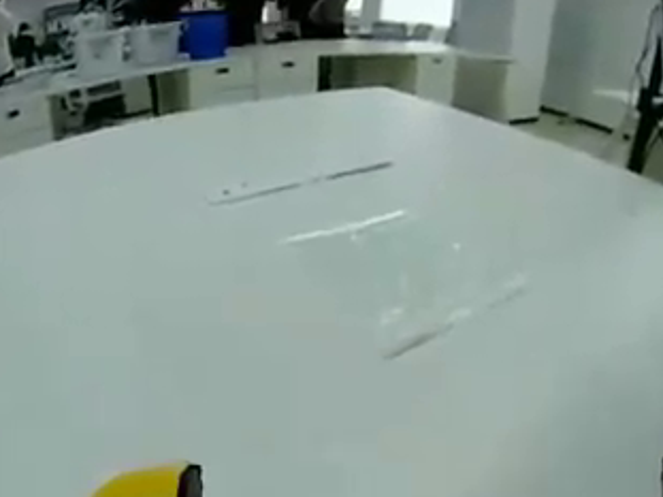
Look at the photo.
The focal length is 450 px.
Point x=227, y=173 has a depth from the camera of 68.8 cm.
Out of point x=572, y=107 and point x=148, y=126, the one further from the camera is point x=572, y=107.
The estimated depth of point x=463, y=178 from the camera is 66.9 cm.
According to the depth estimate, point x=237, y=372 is 32.5 cm from the camera.
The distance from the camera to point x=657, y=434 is 24.1 cm.
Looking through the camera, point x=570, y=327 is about 35.6 cm away.
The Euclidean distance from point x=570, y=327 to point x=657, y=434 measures 13.3 cm.
